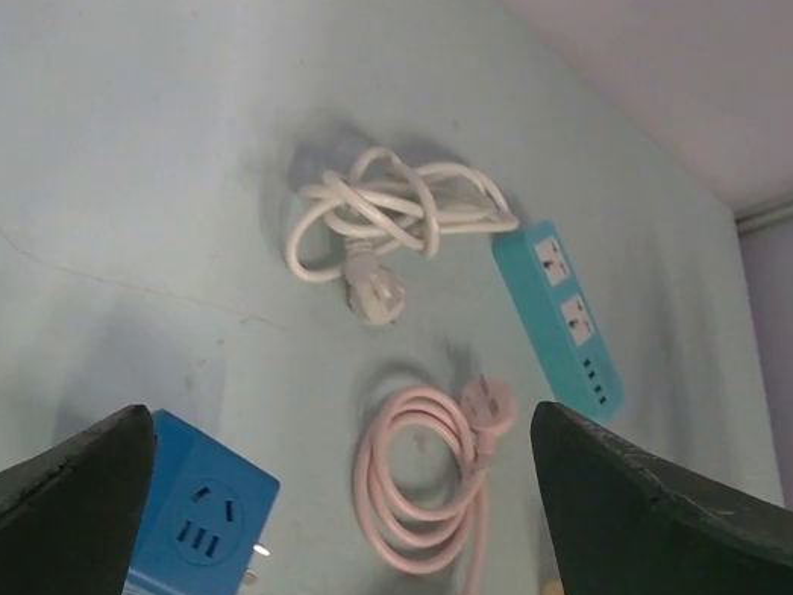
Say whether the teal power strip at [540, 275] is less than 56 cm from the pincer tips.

Yes

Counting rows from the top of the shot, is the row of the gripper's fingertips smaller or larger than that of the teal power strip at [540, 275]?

Larger

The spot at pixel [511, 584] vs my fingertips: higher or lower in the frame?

Lower

